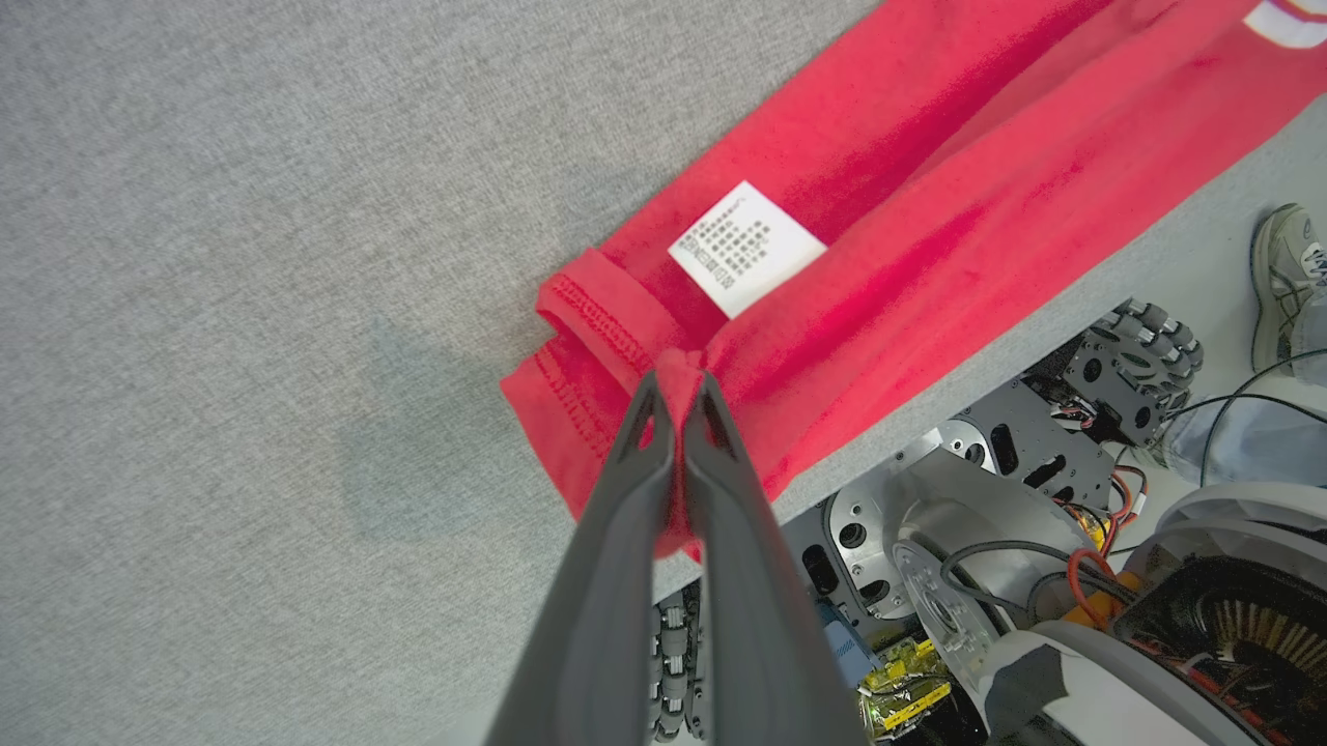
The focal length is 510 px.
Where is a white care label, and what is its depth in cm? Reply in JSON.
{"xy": [743, 250], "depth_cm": 13.1}
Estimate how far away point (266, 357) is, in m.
0.144
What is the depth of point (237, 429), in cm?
14.6
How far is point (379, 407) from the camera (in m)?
0.156
